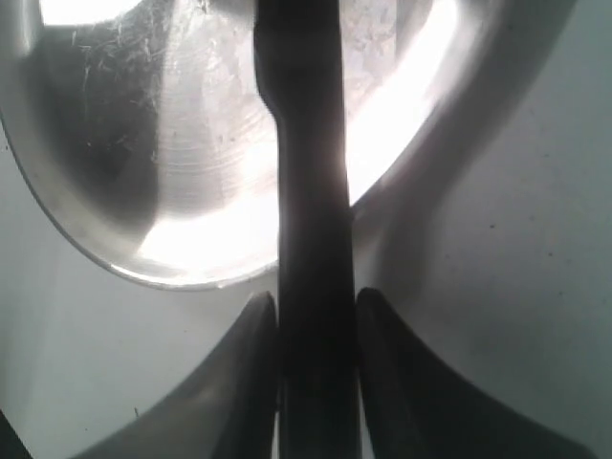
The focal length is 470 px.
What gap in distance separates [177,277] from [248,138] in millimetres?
61

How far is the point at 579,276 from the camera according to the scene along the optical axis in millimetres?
112

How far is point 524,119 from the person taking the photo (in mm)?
117

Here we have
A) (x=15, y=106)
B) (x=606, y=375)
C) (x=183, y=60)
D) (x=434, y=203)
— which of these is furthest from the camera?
(x=15, y=106)

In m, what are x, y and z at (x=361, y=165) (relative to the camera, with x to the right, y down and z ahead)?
(0.017, -0.013, 0.140)

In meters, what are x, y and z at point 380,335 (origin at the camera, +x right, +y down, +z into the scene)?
(0.015, 0.024, 0.092)

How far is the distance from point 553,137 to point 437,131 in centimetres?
2.8

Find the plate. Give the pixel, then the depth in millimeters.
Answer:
[192,143], 185 millimeters

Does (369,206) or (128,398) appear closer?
(369,206)

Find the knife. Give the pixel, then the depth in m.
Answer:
[308,143], 0.127 m

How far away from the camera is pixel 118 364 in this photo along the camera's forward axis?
8.60 inches

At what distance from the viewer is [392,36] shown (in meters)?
0.134

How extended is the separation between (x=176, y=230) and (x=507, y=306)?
12.4 centimetres

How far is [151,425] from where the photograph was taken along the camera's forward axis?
0.067 m

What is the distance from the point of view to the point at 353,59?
0.465ft

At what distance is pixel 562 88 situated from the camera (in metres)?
0.112

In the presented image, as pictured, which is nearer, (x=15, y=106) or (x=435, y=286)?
(x=435, y=286)

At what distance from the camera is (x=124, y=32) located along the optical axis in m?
0.205

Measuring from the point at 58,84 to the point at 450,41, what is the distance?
0.626 feet
